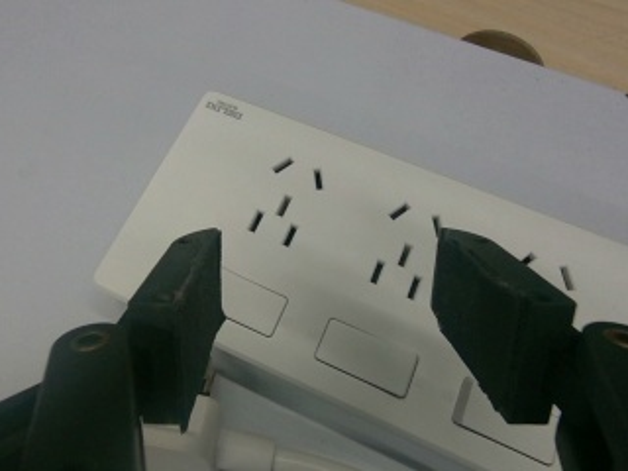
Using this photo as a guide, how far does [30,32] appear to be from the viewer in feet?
0.663

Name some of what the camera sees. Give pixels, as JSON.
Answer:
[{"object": "power strip", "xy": [422, 295]}]

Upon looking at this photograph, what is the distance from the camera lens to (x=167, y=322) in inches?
2.59

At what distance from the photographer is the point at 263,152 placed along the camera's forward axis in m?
0.155

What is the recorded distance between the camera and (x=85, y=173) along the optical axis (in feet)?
0.580

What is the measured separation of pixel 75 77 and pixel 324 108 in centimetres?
11.9

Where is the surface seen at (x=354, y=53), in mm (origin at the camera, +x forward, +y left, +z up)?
(203, -19, 86)

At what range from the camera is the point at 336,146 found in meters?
0.157

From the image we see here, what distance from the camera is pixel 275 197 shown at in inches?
5.87

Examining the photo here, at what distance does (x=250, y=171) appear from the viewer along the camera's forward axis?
0.500ft

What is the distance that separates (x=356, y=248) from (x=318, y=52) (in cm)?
11.0

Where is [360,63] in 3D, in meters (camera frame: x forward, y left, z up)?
(0.201, -0.021, 0.080)

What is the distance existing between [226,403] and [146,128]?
0.121m

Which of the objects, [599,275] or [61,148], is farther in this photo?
[61,148]

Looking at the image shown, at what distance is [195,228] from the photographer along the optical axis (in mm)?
144

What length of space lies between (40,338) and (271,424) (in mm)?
92

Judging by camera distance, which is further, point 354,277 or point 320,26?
point 320,26

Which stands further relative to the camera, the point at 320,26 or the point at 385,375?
the point at 320,26
